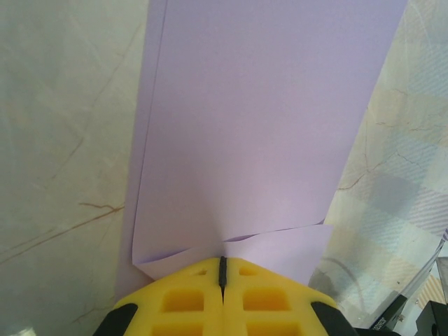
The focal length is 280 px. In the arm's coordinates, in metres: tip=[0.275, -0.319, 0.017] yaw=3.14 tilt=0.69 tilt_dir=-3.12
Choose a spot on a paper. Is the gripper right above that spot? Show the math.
Paper: at (255, 87)
Spot straight below the gripper: (218, 269)
Offset right in the picture ≈ 0.013 m
Offset up in the picture ≈ 0.060 m
Picture right, in the arm's axes = (cos(yaw), sin(yaw)) = (cos(3.14), sin(3.14)) = (-1.000, 0.002)
Picture up, in the arm's axes = (-sin(yaw), cos(yaw)) = (-0.002, -1.000)
Move = offset right * picture right + offset up * picture up = 0.013 * (-1.000, 0.002) + 0.060 * (-0.002, -1.000) = (-0.013, -0.060) m
Target = tip + move = (0.275, -0.319) + (-0.013, -0.060) = (0.262, -0.379) m
Length of the move = sqrt((-0.013)^2 + (-0.060)^2) = 0.061 m
Lined up (within 0.02 m)? 0.061 >= 0.02, so no
